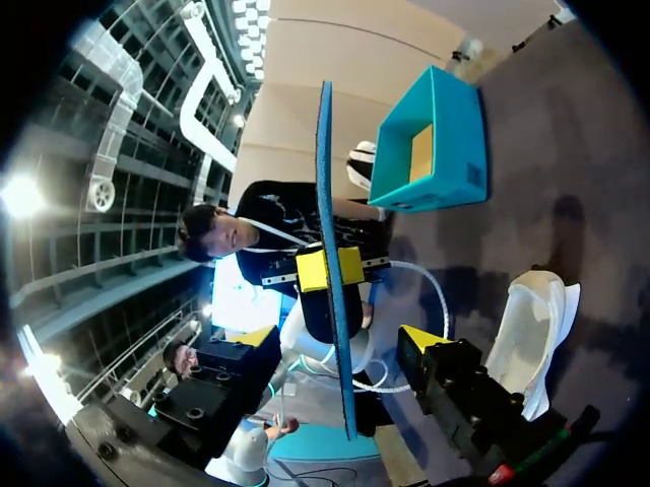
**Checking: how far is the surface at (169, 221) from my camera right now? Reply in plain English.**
Looks like 14 ft.

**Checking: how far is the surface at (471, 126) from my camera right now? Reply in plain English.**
Looks like 1 ft.

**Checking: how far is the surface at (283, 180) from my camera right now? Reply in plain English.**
Looks like 6 ft.

